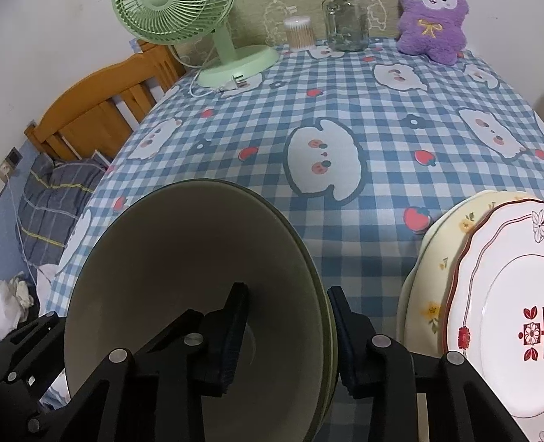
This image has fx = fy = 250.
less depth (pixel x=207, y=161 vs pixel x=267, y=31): Pixel x=207, y=161
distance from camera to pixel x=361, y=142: 241 mm
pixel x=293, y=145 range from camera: 260 mm
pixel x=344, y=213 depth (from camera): 200 mm
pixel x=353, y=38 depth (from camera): 368 mm
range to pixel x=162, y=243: 114 mm
